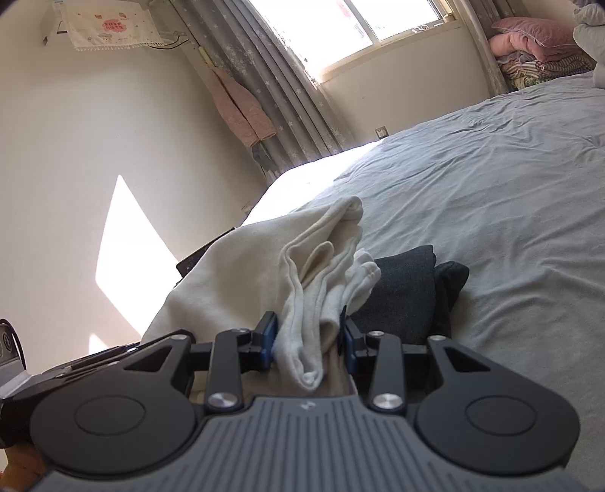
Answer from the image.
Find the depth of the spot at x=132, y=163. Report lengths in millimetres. 1273 millimetres
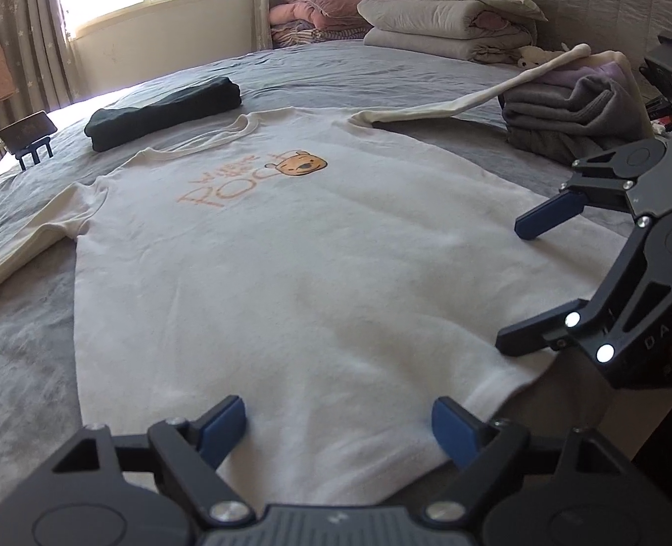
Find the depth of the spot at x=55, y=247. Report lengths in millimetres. 282 millimetres
